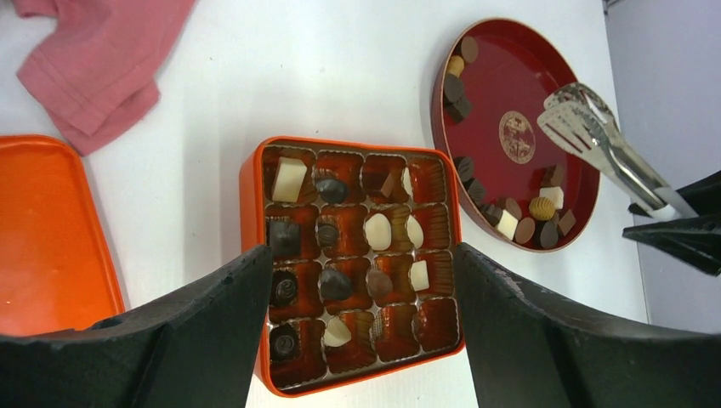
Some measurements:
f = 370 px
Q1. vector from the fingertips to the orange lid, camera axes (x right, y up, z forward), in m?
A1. -0.195, -0.030, 0.084

